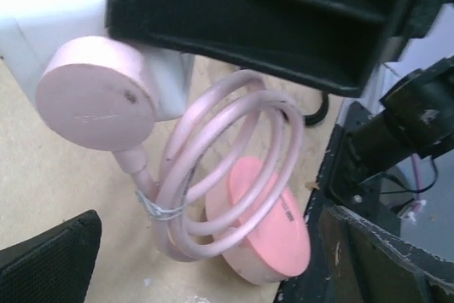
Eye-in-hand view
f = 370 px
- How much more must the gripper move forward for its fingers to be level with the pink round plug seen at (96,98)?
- It's 0.2 inches.
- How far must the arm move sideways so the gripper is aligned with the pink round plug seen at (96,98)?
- I'd say 1.3 inches to the left.
